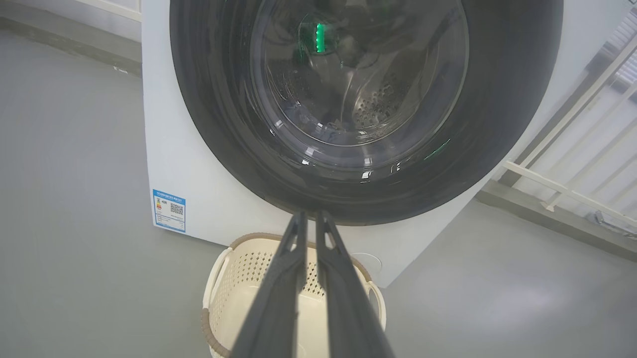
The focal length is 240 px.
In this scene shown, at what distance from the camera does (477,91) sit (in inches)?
13.23

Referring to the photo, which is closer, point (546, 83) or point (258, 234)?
point (546, 83)

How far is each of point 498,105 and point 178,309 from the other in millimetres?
630

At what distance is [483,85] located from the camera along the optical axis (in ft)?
1.080

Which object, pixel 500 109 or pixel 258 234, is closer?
pixel 500 109

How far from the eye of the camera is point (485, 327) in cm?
74.9

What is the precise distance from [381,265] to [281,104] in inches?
17.08

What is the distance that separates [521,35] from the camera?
283mm

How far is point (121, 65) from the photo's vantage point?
3.160 feet

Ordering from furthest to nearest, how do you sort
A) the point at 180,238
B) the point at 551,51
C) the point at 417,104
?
the point at 180,238 → the point at 417,104 → the point at 551,51

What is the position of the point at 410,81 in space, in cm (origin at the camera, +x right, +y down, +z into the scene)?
(14.4, -17.1, 37.7)

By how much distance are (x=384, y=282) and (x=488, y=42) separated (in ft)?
1.790

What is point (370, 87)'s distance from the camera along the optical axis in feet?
1.292

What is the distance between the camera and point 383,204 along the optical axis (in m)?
0.436

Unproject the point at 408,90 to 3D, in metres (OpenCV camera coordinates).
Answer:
(0.143, -0.161, 0.386)

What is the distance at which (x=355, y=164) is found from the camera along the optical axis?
435 millimetres

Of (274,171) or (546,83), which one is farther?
(274,171)

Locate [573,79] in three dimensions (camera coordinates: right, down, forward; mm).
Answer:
(357, -155, 318)

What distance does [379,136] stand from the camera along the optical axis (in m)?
0.433

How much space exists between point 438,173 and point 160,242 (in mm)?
585

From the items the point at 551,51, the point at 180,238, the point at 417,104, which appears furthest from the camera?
the point at 180,238

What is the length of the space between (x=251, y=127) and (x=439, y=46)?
1.019 feet

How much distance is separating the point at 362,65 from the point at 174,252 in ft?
1.750
